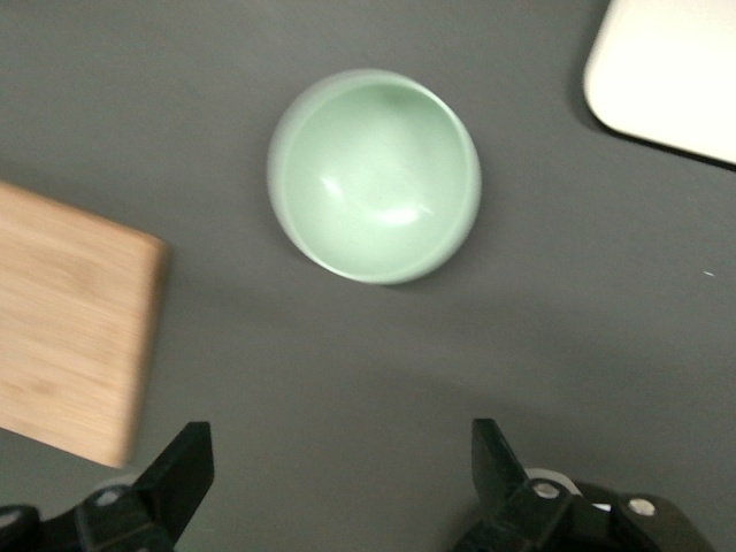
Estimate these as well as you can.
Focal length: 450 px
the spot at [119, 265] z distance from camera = 38 cm
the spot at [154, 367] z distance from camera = 42 cm
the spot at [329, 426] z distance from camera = 41 cm
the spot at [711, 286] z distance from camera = 34 cm
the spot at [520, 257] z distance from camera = 35 cm
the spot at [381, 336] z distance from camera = 38 cm
